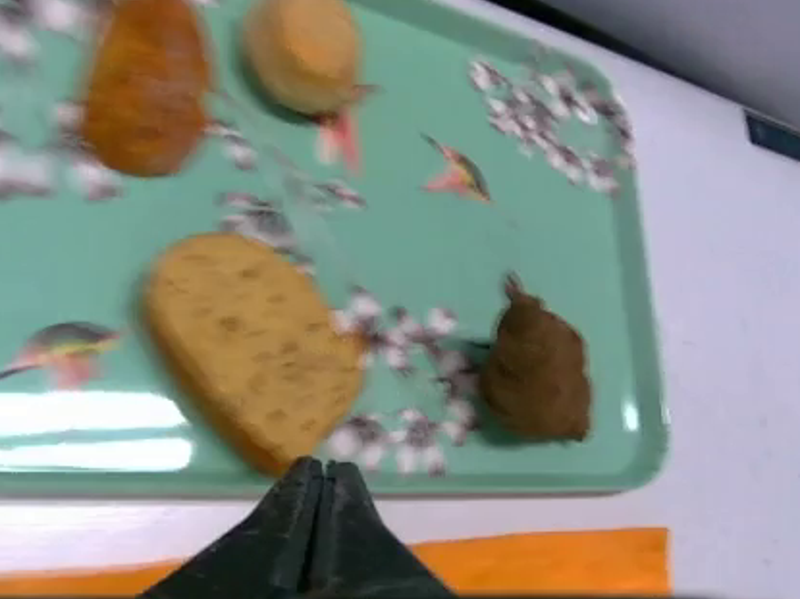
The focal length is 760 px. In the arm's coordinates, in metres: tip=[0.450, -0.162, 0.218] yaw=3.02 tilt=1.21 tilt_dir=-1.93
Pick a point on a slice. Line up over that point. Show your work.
Slice: pixel (243, 332)
Going straight down, the gripper lands at: (86, 538)
Error right in the image ≈ 0.053 m
Error up in the image ≈ 0.092 m
Image right, in the arm's axes = (cos(yaw), sin(yaw)) = (cos(3.02), sin(3.02)) = (-0.993, 0.121)
Image up, in the arm's axes = (-sin(yaw), cos(yaw)) = (-0.121, -0.993)
Move = error right × image right + error up × image up = 0.053 × (-0.993, 0.121) + 0.092 × (-0.121, -0.993) = (-0.064, -0.085) m
Target = tip + move = (0.450, -0.162) + (-0.064, -0.085) = (0.386, -0.247) m
Length of the move = √((-0.064)² + (-0.085)²) = 0.106 m
Already lined up (within 0.02 m)? 0.106 ≥ 0.02, so no
